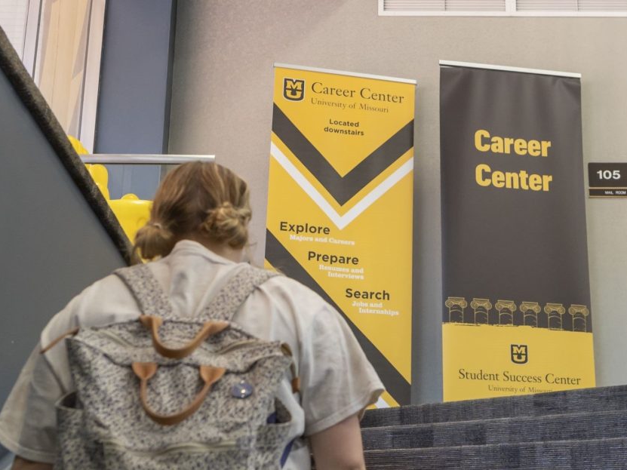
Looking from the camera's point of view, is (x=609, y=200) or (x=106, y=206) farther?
(x=609, y=200)

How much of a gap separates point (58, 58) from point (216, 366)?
425cm

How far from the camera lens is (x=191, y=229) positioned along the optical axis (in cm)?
142

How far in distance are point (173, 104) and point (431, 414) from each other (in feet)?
11.4

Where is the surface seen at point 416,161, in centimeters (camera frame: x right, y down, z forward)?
(65, -46, 559)

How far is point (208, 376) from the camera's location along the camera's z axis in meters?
1.17

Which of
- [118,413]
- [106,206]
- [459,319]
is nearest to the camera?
[118,413]

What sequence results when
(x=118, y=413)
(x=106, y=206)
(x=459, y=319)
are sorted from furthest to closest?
(x=459, y=319) > (x=106, y=206) > (x=118, y=413)

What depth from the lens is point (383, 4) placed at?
19.1 ft

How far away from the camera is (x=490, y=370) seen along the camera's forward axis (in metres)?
4.87

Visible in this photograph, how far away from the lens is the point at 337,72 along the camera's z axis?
5350 mm

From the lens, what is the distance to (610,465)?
2003mm

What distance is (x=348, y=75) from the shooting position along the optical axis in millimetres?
5352

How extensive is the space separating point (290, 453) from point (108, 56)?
4696mm

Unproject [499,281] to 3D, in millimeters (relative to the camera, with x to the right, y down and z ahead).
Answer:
(1056, 261, 5029)

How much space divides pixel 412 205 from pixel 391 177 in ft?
0.67

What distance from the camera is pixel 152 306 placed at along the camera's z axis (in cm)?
129

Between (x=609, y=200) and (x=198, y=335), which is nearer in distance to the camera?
(x=198, y=335)

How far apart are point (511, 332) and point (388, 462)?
283 cm

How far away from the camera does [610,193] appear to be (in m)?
5.44

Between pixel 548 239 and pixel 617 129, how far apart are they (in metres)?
0.98

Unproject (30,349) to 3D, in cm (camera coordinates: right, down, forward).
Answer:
(-70, 28, 224)
